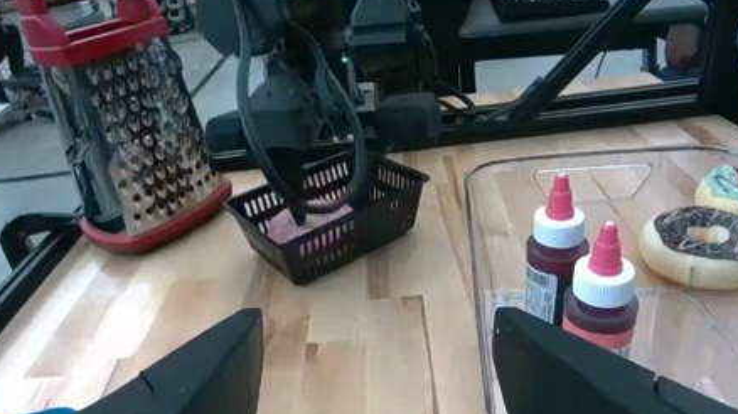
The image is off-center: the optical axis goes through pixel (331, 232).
Q: Give the vector from the gripper fingertips to the bottle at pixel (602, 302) in centimetres, in the camera frame with x forward, y right, z down.
A: 15.0, 11.9, 1.4
Q: Work out the vector from the gripper's fingertips to the white label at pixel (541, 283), giving x, y, z in centimetres along the camera axes x forward, y right, z down.
A: 21.1, 11.3, 1.1
Q: Find x, y, z, in centimetres, such that the donut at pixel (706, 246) is at the fingertip point plus (x, y, z) along the camera axes x forward, y right, z down.
A: 26.8, 25.2, -0.9
